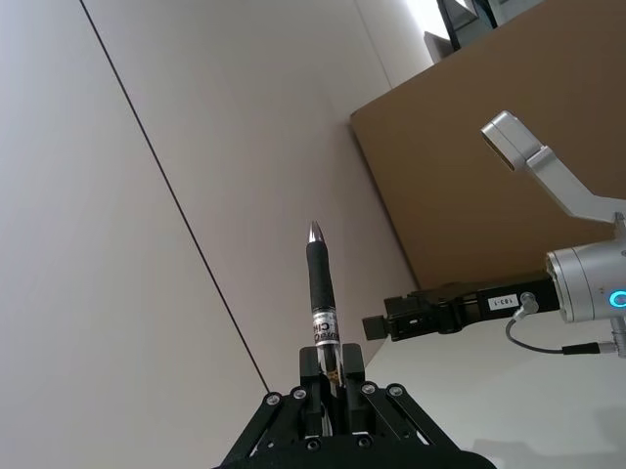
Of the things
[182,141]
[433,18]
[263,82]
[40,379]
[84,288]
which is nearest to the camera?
[40,379]

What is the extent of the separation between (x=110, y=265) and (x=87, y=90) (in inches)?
8.77

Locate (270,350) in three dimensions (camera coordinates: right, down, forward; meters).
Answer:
(-0.068, 0.188, 0.596)

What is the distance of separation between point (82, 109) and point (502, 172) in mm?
715

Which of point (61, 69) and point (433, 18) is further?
point (433, 18)

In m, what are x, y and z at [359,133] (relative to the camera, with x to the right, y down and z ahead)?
(0.104, -0.222, 0.897)

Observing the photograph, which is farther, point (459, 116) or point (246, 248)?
point (459, 116)

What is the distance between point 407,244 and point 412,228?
0.05m

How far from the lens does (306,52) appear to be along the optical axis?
0.90 metres

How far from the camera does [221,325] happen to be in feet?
1.77

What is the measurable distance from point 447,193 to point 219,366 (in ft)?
1.89

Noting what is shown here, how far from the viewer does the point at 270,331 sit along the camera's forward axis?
607 mm

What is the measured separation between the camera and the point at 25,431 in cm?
34.9

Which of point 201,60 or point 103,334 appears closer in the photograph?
point 103,334

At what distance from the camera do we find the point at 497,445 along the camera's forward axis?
465 mm

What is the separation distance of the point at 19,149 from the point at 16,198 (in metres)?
0.06

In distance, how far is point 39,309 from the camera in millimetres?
382

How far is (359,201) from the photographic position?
91.5 cm

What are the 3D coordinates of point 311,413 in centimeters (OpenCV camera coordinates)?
(-0.1, 7.2, 14.9)

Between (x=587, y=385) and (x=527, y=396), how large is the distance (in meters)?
0.07

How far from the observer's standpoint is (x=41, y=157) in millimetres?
419

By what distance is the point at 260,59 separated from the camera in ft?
2.48

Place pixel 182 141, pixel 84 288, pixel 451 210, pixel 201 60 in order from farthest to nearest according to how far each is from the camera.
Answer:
1. pixel 451 210
2. pixel 201 60
3. pixel 182 141
4. pixel 84 288
